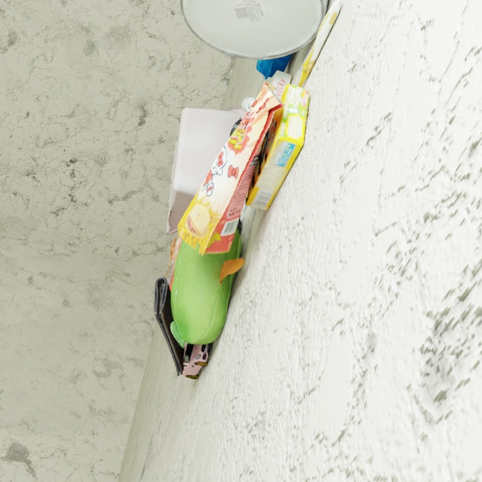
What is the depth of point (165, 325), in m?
0.92
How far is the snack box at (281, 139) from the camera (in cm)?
74.6
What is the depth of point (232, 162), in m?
0.71
